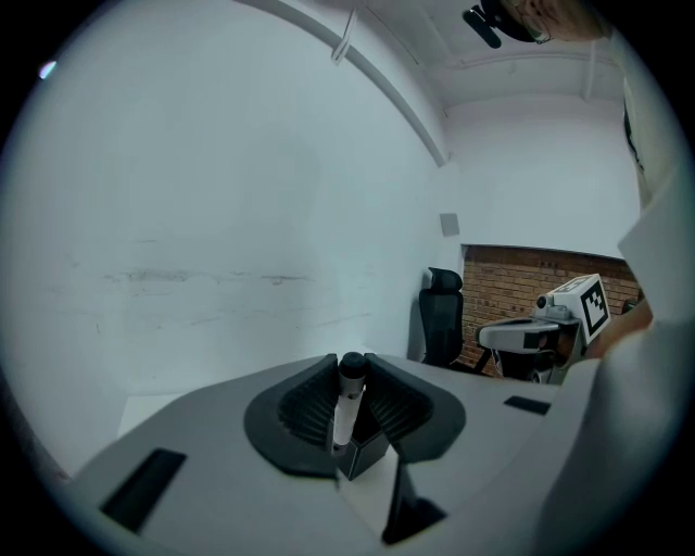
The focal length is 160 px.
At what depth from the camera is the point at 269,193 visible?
0.352m

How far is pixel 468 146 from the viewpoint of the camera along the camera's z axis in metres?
1.054

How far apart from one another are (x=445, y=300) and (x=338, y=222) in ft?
3.047

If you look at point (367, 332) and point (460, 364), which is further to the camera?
point (460, 364)

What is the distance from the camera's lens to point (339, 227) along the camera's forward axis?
518mm

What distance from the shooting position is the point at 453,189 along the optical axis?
1152 mm

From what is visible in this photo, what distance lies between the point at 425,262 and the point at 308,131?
0.975 m

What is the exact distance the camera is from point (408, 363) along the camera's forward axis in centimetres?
8.7

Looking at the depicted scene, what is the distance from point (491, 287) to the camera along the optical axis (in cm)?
116.5

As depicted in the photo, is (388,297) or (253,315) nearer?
(253,315)

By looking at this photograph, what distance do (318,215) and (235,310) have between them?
33.5 cm

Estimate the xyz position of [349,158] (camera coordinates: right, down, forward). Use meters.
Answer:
(0.006, -0.417, 0.502)

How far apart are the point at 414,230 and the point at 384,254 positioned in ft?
1.071

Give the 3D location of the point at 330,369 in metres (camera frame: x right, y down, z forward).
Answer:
(-0.010, 0.056, 0.090)

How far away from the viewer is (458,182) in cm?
115.3

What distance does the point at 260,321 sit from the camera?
377 millimetres

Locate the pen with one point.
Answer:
[345,407]

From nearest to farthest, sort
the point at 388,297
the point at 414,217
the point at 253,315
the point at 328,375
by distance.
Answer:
the point at 328,375 → the point at 253,315 → the point at 388,297 → the point at 414,217
